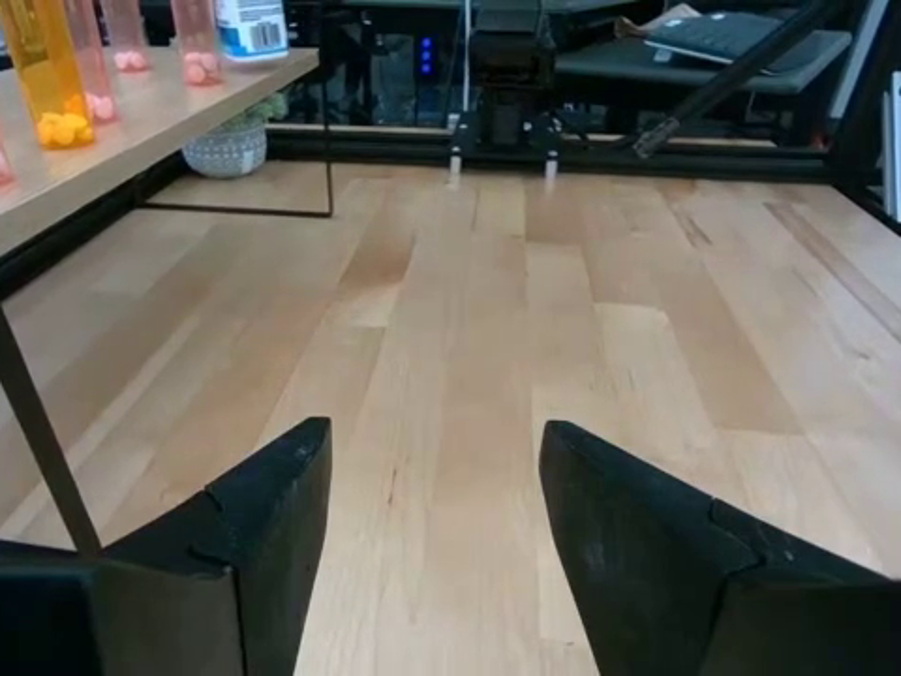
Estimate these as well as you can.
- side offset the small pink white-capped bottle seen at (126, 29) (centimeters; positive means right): -19.3
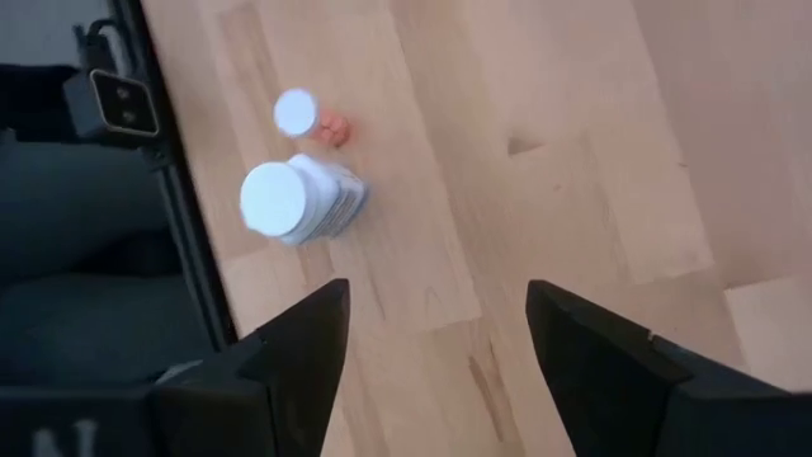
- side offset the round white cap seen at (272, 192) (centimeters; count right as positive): -8.1
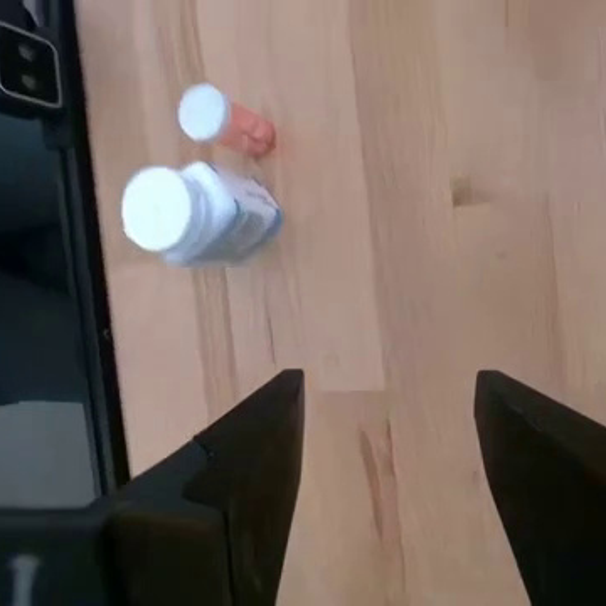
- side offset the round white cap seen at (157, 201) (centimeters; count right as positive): -9.6
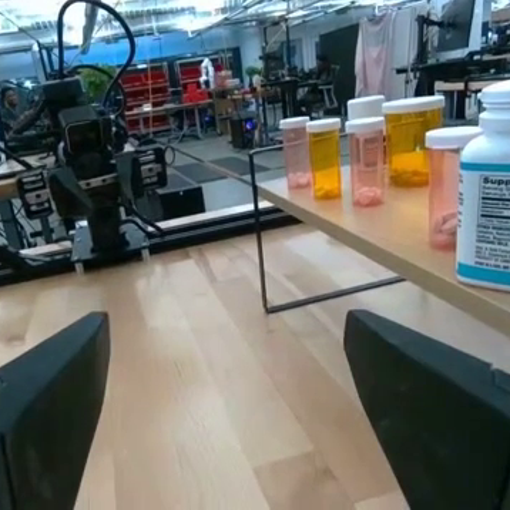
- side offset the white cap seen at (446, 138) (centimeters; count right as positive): +11.7
